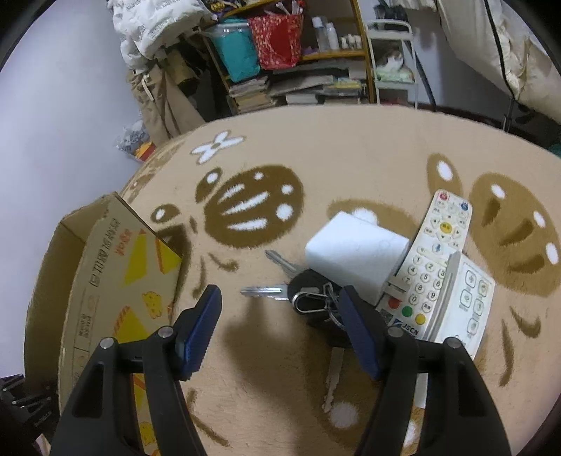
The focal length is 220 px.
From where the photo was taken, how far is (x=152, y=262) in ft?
0.558

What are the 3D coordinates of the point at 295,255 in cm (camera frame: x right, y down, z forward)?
(1.4, 1.9, 18.1)

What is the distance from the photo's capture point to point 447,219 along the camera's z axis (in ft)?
0.467

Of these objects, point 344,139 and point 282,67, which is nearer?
point 344,139

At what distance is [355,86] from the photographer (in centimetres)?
76.0

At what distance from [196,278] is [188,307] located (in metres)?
0.030

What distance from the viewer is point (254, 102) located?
908mm

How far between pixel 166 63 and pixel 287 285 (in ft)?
3.758

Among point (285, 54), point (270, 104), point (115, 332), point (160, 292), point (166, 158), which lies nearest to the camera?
point (115, 332)

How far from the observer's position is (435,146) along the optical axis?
0.208 metres

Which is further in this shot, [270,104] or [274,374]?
[270,104]

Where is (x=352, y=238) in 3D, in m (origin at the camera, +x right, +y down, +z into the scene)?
(0.051, 0.004, 0.146)

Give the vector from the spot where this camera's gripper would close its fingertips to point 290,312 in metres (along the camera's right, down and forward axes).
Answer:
(0.008, 0.023, 0.027)

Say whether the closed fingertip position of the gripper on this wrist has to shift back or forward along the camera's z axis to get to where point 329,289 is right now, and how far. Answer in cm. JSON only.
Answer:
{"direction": "forward", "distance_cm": 2.0}

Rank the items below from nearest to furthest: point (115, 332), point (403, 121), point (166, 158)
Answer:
point (115, 332) < point (403, 121) < point (166, 158)

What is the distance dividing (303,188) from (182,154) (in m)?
0.285

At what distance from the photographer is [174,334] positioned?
0.220ft

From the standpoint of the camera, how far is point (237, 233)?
0.213 meters

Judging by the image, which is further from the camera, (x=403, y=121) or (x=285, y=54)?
(x=285, y=54)

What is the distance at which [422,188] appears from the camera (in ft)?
0.591

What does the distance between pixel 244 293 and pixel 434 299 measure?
0.486 ft

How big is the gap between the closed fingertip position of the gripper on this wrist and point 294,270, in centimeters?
4.6

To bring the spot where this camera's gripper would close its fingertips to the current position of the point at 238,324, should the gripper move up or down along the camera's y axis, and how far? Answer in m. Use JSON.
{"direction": "down", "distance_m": 0.037}

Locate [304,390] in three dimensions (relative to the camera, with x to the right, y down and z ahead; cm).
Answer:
(1.7, 10.9, 12.1)

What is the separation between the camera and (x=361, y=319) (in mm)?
78

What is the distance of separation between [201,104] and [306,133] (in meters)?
0.974
